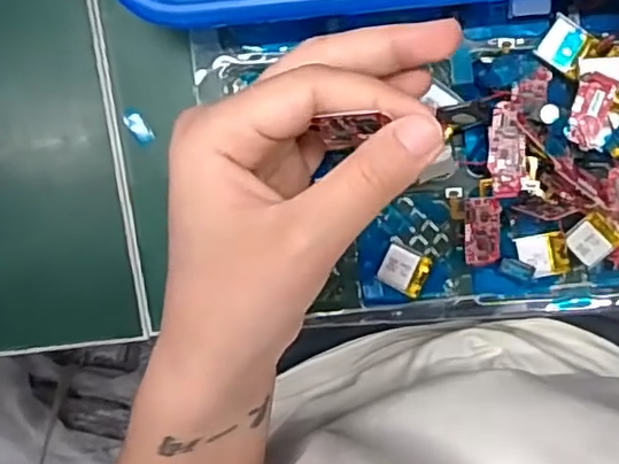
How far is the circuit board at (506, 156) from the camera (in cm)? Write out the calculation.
Edge pixels: (509, 101), (504, 198)
Actual span ≈ 4.0 cm
Span in pixels = √((509 − 504)² + (198 − 101)²) = 97 px
Focal length ≈ 680 px
Distance = focal length × actual span / span in pixels = 680 × 4.0 / 97 = 28.0 cm
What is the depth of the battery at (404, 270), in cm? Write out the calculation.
Edge pixels: (383, 259), (425, 281)
Actual span ≈ 2.1 cm
Span in pixels = √((425 − 383)² + (281 − 259)²) = 47 px
Distance = focal length × actual span / span in pixels = 680 × 2.1 / 47 = 30.4 cm
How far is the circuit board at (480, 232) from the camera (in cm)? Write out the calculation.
Edge pixels: (481, 196), (481, 267)
Actual span ≈ 3.0 cm
Span in pixels = 267 − 196 = 71 px
Distance = focal length × actual span / span in pixels = 680 × 3.0 / 71 = 28.7 cm
